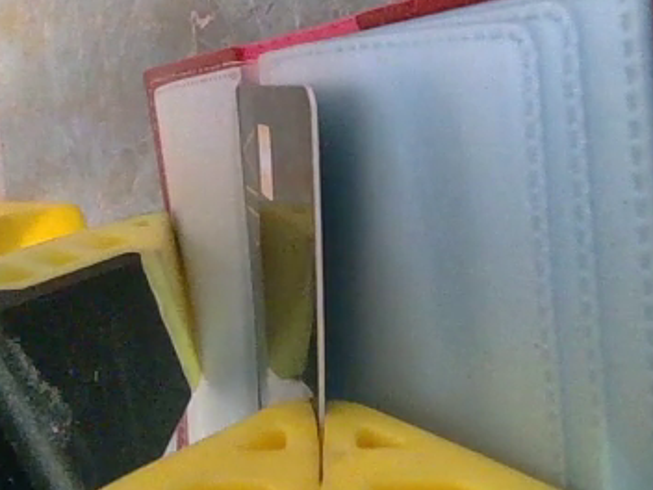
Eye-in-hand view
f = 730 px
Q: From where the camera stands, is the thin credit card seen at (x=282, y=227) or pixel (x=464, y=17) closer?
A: pixel (x=464, y=17)
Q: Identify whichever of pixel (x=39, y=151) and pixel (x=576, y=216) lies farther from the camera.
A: pixel (x=39, y=151)
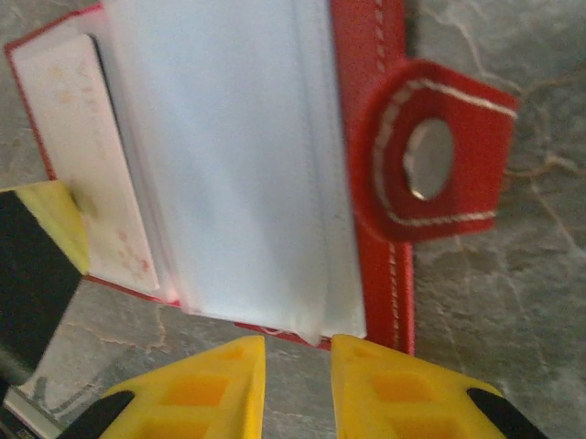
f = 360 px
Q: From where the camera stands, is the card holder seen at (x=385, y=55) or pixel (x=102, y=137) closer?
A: the card holder seen at (x=385, y=55)
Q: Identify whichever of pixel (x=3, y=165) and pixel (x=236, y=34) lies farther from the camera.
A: pixel (x=3, y=165)
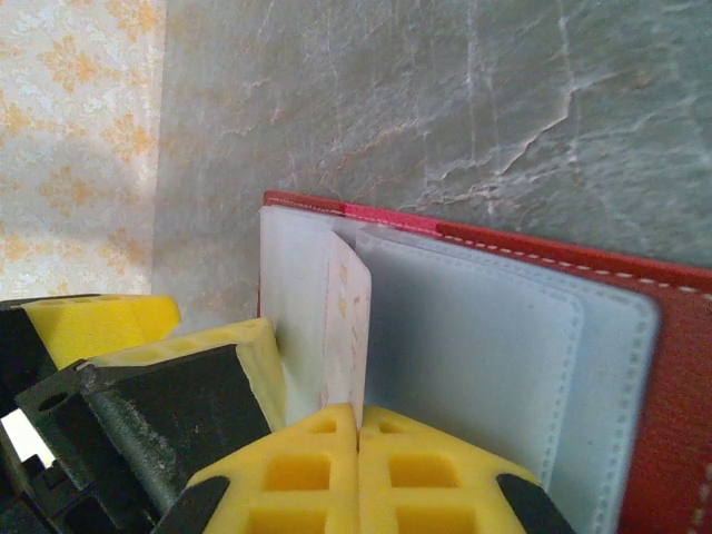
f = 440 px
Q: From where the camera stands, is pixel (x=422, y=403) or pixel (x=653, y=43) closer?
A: pixel (x=653, y=43)
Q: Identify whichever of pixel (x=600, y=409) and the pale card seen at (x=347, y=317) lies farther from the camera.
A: the pale card seen at (x=347, y=317)
